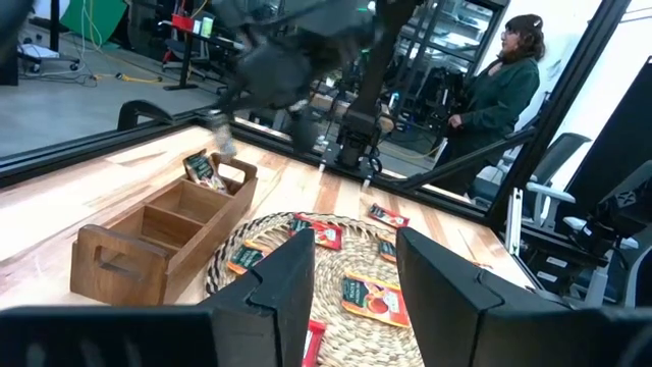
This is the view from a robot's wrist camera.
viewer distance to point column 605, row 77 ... 94.6 inches
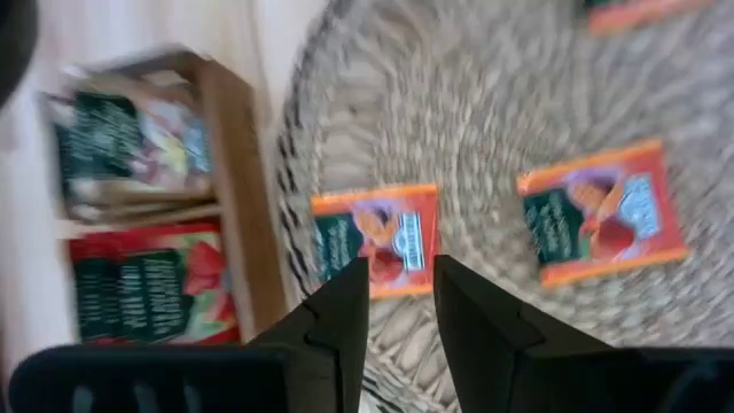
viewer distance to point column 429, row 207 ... 8.7 inches
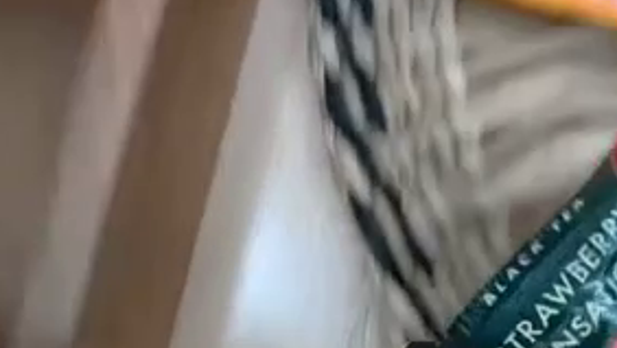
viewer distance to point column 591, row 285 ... 5.1 inches
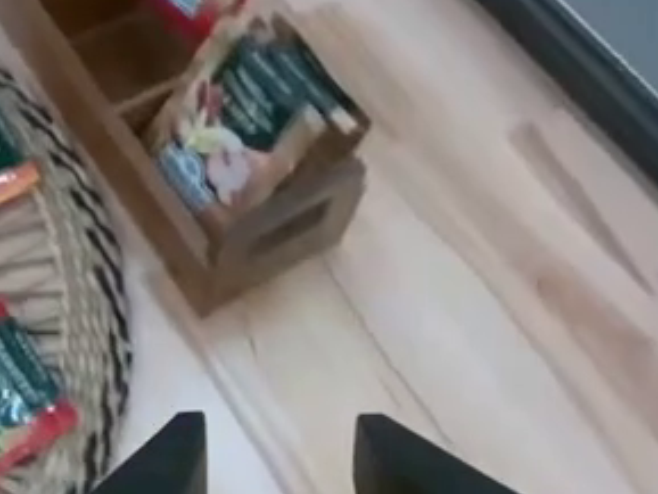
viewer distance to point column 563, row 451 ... 12.9 inches
